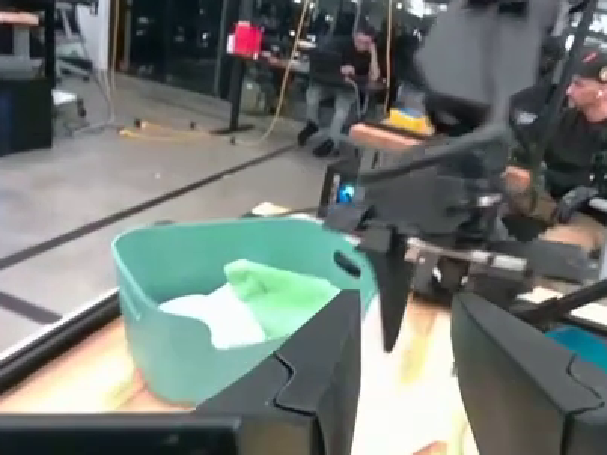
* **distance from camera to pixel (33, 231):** 2.54 m
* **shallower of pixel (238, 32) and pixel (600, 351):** pixel (600, 351)
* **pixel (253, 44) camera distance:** 4.35 m
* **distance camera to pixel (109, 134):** 4.19 m
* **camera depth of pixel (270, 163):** 4.20 m
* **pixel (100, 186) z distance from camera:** 3.18 m
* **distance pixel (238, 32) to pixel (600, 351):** 4.24 m
